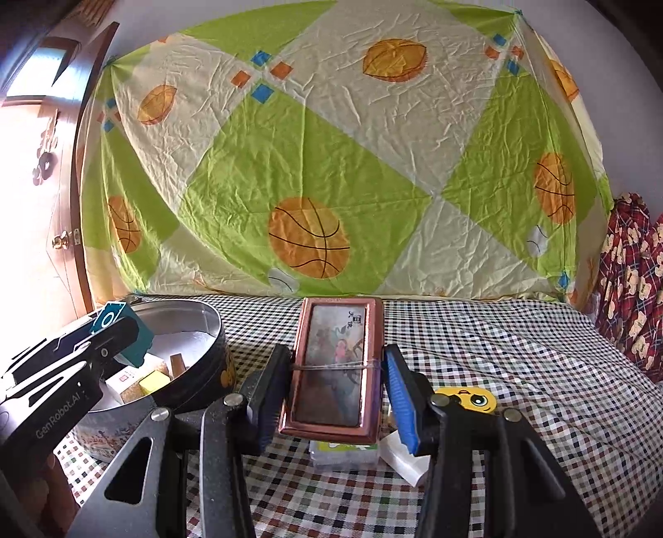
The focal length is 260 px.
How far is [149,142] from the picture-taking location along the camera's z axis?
16.61 inches

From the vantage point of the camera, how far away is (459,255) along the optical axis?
45.0cm

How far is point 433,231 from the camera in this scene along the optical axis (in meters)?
0.44

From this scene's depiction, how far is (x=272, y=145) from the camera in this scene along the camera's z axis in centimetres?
41.9

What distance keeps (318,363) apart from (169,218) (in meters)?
0.58

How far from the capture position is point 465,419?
0.06 metres

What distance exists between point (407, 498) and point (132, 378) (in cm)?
28.9

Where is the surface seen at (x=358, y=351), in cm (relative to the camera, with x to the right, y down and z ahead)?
(1.1, 3.0, 11.2)

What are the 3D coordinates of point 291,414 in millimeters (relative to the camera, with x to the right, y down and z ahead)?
(-18, 54, 97)

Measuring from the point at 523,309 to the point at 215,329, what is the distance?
538mm

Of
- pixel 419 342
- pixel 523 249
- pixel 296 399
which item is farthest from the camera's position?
pixel 523 249

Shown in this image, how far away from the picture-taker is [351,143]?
1.340ft

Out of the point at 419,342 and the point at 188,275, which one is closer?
the point at 419,342

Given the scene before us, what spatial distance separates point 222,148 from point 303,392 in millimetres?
503

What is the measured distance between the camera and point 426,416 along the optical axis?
6.9cm

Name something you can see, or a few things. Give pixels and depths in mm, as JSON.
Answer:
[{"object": "framed pic", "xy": [333, 371], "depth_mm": 108}, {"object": "checked cloth", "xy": [519, 352], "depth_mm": 291}]

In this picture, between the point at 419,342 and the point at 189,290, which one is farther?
the point at 189,290

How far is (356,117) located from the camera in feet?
1.29
